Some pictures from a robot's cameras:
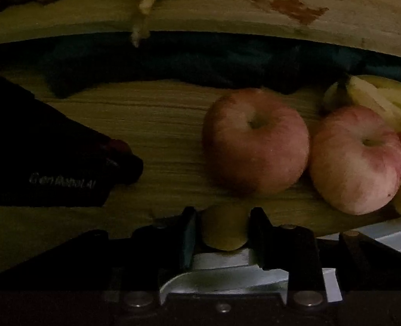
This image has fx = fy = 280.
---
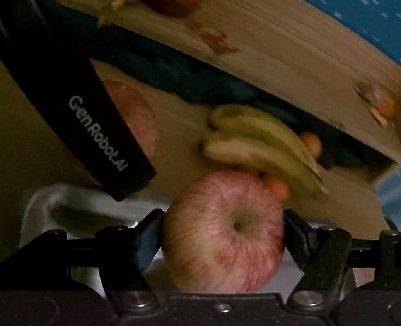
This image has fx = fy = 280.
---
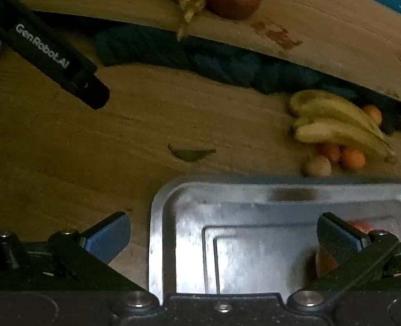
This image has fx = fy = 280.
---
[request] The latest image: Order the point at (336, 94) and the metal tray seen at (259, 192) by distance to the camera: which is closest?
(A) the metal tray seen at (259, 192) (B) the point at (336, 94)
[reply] (A) the metal tray seen at (259, 192)
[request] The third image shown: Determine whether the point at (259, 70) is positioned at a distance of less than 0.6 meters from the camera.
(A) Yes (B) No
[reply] (A) Yes
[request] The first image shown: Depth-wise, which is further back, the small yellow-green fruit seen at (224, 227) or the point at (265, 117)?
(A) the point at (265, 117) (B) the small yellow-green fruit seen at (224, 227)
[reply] (A) the point at (265, 117)
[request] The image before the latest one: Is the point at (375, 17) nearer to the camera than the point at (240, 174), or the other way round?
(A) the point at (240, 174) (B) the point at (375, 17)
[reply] (A) the point at (240, 174)
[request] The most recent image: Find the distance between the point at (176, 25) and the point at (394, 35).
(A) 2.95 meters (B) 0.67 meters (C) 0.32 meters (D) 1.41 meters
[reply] (C) 0.32 meters
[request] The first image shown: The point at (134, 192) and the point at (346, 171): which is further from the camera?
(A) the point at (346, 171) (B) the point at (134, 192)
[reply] (B) the point at (134, 192)
